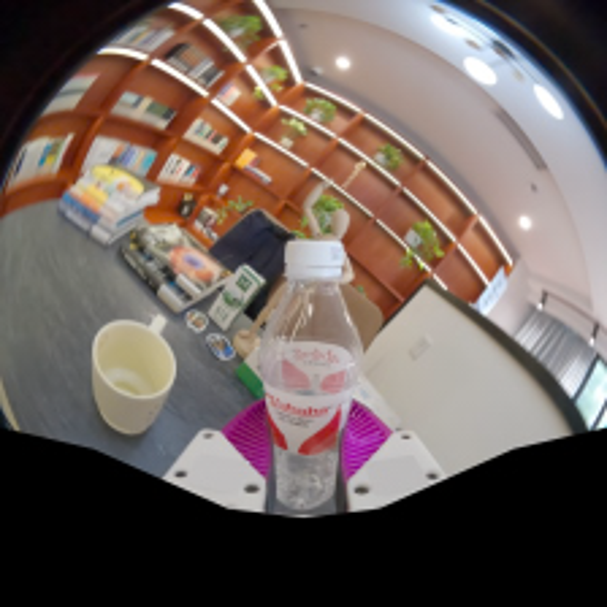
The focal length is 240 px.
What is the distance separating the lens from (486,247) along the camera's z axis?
2.030 m

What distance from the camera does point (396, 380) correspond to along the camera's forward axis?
0.865 m

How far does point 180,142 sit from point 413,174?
2.191 metres

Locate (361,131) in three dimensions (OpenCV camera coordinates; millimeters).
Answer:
(595, -1771, 1921)

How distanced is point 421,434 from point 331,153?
95.07 inches

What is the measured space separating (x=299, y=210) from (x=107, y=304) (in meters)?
2.142

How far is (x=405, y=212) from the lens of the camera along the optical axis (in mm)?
2104

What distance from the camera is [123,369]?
0.214 m

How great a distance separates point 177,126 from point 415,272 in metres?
2.615

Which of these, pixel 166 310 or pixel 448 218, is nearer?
pixel 166 310

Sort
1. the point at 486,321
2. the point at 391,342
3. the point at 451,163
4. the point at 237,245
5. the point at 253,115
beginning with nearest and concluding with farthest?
the point at 486,321 → the point at 237,245 → the point at 391,342 → the point at 451,163 → the point at 253,115

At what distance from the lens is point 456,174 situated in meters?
1.782

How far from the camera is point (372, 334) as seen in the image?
1076 mm

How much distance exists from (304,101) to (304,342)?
286.7cm

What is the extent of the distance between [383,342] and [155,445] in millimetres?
1178

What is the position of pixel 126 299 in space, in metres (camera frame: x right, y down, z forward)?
(-0.316, -0.006, 0.331)

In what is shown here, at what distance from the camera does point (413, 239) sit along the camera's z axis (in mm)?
2002

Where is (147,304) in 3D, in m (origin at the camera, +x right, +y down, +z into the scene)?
(-0.285, 0.004, 0.364)

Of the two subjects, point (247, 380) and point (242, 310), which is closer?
point (247, 380)

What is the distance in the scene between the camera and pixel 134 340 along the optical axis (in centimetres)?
20.2

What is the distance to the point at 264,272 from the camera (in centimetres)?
102.0

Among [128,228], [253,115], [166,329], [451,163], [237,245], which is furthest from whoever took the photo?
[253,115]

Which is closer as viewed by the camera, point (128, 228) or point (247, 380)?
point (247, 380)
